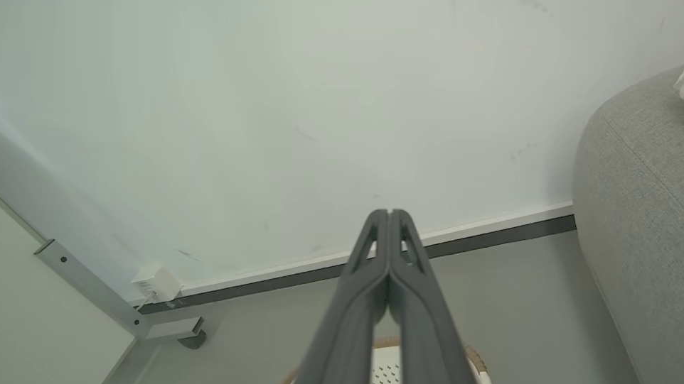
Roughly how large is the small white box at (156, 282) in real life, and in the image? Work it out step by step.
True span ≈ 11.0 cm
Endpoints: (143, 269), (172, 299)
Span in the image = √((172 − 143)² + (299 − 269)²) = 42 px
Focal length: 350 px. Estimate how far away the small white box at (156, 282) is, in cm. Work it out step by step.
Distance = focal length × true span ÷ span in the image = 350 × 11.0 ÷ 42 = 91.7 cm
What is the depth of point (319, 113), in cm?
61.4
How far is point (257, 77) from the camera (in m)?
0.587
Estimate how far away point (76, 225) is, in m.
0.870
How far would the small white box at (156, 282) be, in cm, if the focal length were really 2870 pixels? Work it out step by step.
Distance = focal length × true span ÷ span in the image = 2870 × 11.0 ÷ 42 = 751.7 cm
